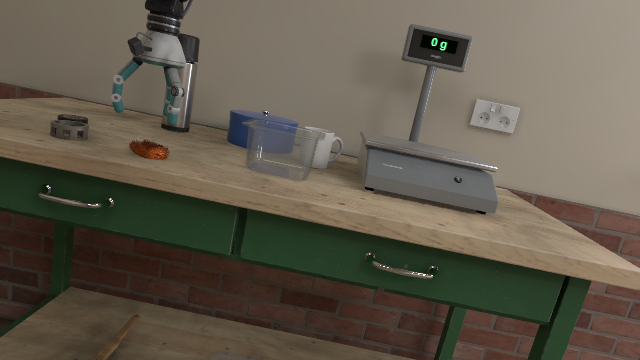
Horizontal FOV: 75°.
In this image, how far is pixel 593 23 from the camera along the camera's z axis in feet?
4.242

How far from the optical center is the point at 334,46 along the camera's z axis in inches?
52.91

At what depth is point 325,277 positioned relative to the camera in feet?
2.809

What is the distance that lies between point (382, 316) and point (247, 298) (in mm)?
505

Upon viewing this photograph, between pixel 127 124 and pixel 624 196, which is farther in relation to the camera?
pixel 624 196

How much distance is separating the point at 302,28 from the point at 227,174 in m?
0.712

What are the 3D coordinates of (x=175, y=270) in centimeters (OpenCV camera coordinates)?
(-53.3, 33.4, 153.7)

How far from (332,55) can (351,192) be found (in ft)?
2.074

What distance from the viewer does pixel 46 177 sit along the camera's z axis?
82.5 centimetres

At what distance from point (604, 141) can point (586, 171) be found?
0.361 feet

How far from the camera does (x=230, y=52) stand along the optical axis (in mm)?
1363

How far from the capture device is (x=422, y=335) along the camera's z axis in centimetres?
154.6

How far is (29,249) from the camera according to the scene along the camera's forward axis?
1.548 meters

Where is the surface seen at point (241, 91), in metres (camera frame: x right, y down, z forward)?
(-0.262, -0.295, 1.388)

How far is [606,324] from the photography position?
150.1 centimetres

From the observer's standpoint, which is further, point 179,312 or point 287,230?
point 179,312

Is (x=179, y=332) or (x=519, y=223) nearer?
(x=519, y=223)

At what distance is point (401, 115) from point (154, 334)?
1.063 meters

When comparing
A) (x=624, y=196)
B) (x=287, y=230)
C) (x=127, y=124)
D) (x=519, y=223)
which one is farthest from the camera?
(x=624, y=196)

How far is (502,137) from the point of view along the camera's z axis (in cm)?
137.9

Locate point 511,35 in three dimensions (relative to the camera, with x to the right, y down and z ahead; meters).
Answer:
(0.603, -0.455, 1.312)

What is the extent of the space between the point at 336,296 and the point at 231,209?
32.87 inches

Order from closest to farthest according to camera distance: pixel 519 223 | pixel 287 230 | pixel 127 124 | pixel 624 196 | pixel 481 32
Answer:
pixel 287 230 < pixel 519 223 < pixel 127 124 < pixel 481 32 < pixel 624 196
